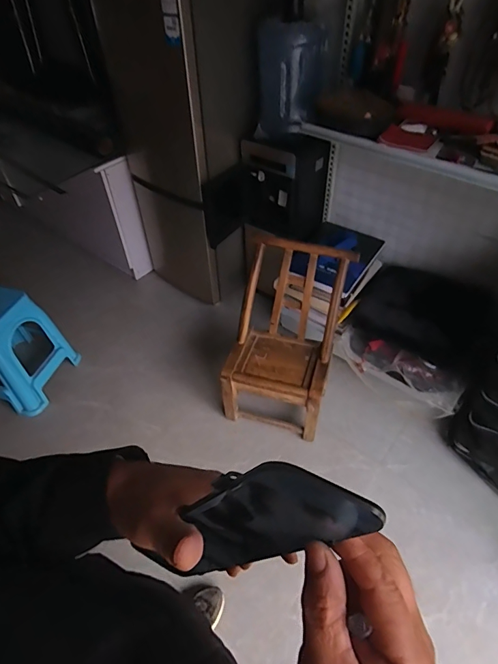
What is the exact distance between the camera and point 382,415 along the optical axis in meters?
1.711

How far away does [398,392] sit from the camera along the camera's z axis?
1.691 meters

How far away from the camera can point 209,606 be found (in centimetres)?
125.7

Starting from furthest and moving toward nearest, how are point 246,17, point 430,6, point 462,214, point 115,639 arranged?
point 462,214
point 246,17
point 430,6
point 115,639

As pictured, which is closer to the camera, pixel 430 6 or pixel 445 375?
pixel 430 6

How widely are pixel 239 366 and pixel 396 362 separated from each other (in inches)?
25.86

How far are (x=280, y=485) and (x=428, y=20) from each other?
1.534m

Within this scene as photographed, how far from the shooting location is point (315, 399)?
1.442 m

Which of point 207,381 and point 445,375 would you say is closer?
point 445,375

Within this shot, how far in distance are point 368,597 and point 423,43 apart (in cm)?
157.3

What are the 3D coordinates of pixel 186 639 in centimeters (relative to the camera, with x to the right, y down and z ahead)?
(-5.1, 24.9, 32.7)

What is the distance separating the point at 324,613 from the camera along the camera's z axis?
221 mm

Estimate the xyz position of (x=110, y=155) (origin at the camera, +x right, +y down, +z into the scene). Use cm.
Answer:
(-70.2, -89.2, 203.5)

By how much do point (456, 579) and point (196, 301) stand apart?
1715mm

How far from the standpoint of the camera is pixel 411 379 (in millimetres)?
1627

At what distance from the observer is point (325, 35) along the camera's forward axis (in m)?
1.391

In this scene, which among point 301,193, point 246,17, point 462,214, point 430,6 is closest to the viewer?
point 430,6

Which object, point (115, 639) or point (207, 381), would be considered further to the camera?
point (207, 381)

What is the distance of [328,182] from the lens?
6.076 ft

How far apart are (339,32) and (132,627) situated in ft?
5.775

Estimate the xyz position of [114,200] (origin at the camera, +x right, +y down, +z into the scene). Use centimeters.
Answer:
(-70.1, -68.7, 210.5)

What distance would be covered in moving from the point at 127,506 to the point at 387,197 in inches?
72.37

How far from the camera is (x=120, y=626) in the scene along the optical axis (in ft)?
0.944
